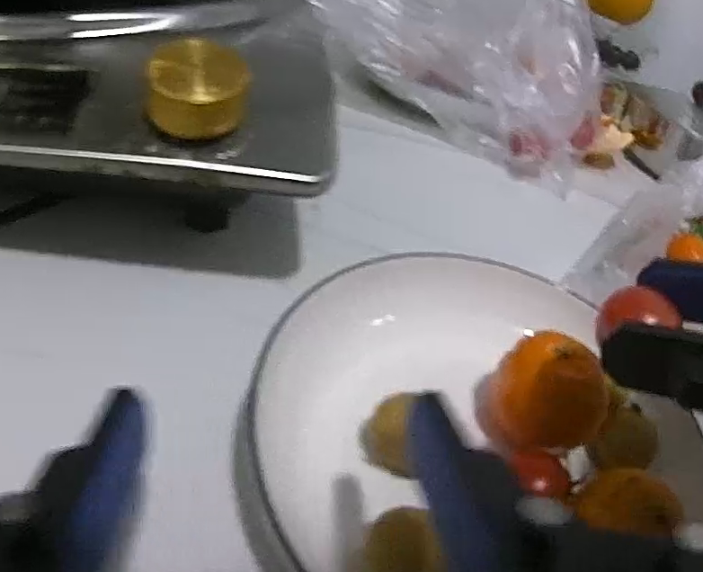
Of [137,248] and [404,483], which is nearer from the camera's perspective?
[404,483]

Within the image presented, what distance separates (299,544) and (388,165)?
27.9 cm

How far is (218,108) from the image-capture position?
0.597 ft

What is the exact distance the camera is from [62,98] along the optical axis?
19.1 cm

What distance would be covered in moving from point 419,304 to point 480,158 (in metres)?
0.23

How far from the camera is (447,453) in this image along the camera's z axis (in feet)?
0.33

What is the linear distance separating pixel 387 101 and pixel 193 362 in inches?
12.87

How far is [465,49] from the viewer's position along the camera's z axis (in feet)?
1.25

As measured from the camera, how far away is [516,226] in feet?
1.12

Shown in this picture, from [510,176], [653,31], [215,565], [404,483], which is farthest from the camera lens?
[653,31]

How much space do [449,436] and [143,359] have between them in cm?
13.3

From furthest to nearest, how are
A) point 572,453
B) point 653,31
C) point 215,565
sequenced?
point 653,31 > point 572,453 > point 215,565

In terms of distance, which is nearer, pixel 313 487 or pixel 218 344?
pixel 313 487

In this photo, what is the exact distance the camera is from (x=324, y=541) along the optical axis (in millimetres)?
146

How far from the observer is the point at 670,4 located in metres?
0.67

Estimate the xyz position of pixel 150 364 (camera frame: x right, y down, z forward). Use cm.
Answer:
(-7.4, 3.0, 19.4)

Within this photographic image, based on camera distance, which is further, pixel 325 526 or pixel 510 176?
pixel 510 176

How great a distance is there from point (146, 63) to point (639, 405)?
26.1 centimetres

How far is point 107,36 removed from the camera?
22.9 centimetres

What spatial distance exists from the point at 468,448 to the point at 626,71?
2.179 ft

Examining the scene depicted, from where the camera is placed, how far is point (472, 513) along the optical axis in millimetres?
85

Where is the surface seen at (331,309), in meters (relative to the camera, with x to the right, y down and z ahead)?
(-0.007, 0.009, 0.199)

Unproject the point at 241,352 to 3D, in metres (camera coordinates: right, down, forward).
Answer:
(-0.042, 0.026, 0.210)
